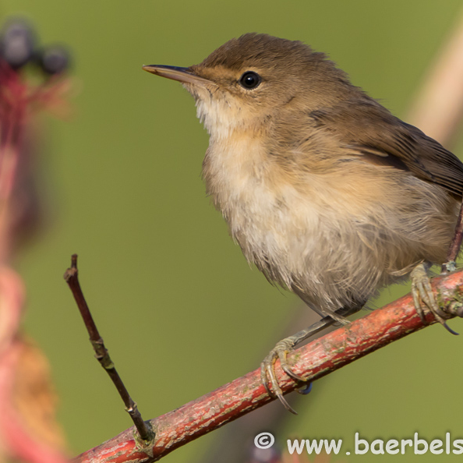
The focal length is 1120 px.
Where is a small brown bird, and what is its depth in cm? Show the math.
Location: (327, 181)
Opposite edges: (146, 65), (440, 308)
Apparent size = √((440 − 146)² + (308 − 65)²) = 381 px
Actual size ≈ 10.8 cm
Distance = focal length × actual size ÷ apparent size = 1120 × 10.8 ÷ 381 = 31.7 cm
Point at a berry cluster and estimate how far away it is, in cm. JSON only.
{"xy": [4, 57], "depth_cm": 24.3}
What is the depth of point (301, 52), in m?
0.352
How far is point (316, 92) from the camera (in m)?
0.339
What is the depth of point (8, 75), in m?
0.244
